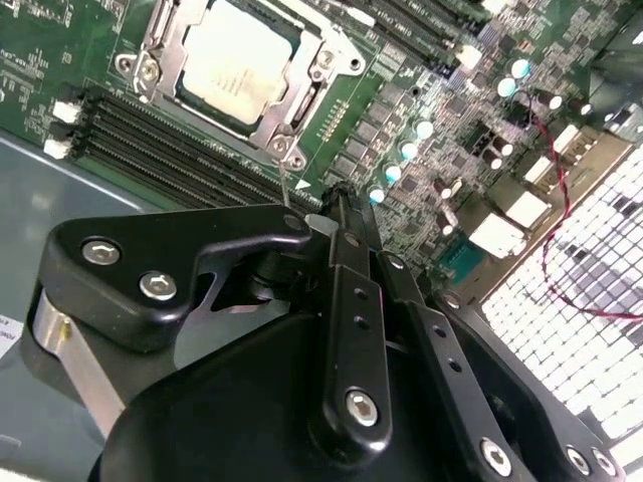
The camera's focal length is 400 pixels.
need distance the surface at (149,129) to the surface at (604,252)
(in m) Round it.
Best guess: 0.22 metres.
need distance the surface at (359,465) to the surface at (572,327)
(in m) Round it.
Best guess: 0.13 metres.
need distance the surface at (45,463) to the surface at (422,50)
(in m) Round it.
Best guess: 0.20 metres.
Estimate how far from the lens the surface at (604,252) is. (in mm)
Somewhere near 157 millimetres.
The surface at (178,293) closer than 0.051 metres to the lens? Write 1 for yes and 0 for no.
0
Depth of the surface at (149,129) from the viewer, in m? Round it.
It's about 0.20 metres away.
